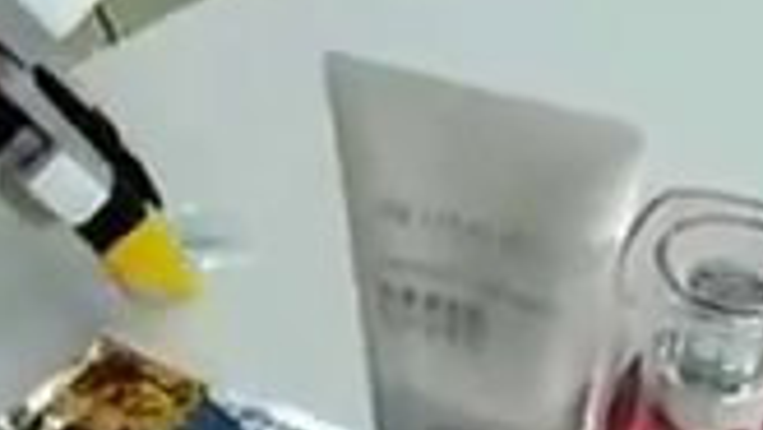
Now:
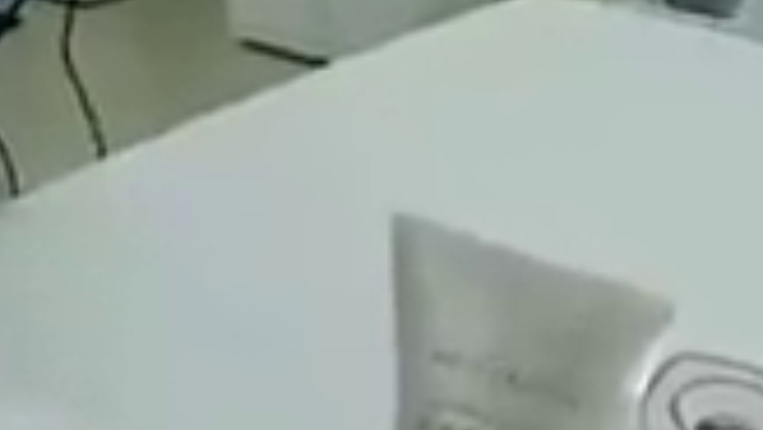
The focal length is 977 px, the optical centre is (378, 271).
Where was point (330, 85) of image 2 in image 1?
out of view
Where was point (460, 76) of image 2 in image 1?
out of view
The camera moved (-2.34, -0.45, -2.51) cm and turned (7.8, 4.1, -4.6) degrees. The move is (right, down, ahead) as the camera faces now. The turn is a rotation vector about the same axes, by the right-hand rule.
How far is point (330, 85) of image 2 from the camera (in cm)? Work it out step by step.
Same point in image 1: out of view, so can't triangulate
Depth: about 81.8 cm
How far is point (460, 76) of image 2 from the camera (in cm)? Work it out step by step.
Same point in image 1: out of view, so can't triangulate
Depth: about 85.4 cm
